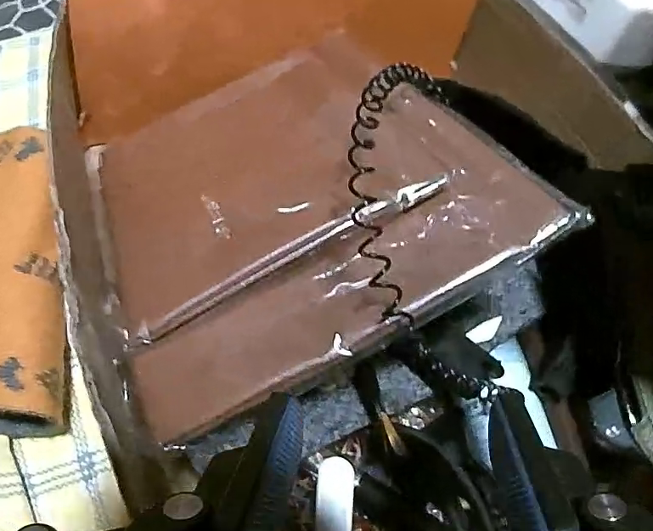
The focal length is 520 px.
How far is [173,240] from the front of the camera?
0.183 m

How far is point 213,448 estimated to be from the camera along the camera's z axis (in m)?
0.146

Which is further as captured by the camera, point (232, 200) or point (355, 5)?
point (355, 5)

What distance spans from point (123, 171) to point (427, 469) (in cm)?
17.6

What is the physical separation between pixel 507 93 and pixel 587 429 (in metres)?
0.202

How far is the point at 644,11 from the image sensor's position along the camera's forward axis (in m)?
0.357

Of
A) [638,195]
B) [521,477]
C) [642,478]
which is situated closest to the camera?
[521,477]

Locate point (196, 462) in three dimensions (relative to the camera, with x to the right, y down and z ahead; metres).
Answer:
(-0.039, 0.057, 0.144)

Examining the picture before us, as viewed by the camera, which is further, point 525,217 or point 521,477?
point 525,217

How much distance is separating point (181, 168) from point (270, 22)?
0.094m

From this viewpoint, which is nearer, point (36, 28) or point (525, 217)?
point (525, 217)

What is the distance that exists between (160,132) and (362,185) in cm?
11.3

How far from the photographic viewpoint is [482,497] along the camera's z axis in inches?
6.70

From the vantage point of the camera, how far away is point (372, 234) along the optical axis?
6.44 inches

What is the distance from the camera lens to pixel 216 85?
0.262 meters

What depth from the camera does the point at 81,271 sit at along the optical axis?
13.7cm

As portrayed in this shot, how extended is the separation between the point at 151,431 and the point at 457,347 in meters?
0.110

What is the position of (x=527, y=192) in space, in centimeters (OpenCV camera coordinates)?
(6.3, -2.3, 15.5)

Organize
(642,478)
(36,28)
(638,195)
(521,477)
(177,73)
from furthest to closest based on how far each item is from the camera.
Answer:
(36,28) > (177,73) > (642,478) > (638,195) > (521,477)

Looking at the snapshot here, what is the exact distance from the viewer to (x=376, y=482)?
0.174 meters

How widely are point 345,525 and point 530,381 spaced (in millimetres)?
94

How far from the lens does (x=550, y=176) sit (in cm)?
23.7

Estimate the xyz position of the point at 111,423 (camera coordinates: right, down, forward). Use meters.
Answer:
(-0.050, 0.035, 0.109)
